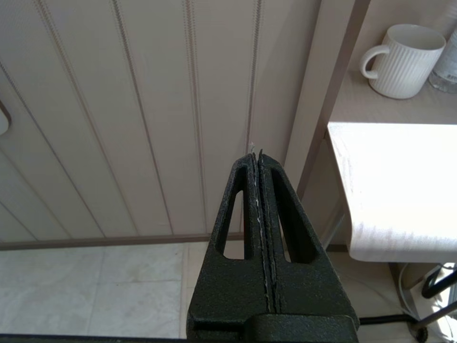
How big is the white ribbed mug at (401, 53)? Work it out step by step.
True span ~ 13.8 cm
Edge pixels: (380, 93), (418, 25)
Span in pixels = sqrt((418 - 380)**2 + (93 - 25)**2) = 78 px
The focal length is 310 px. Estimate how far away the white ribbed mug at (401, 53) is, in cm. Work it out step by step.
Depth = focal length * true span / span in pixels = 310 * 13.8 / 78 = 54.8 cm
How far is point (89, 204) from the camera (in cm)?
101.2
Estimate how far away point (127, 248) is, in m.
1.21
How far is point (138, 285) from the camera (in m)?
1.13
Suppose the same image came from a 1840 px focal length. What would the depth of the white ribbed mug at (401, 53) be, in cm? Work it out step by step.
Depth = focal length * true span / span in pixels = 1840 * 13.8 / 78 = 325.5 cm
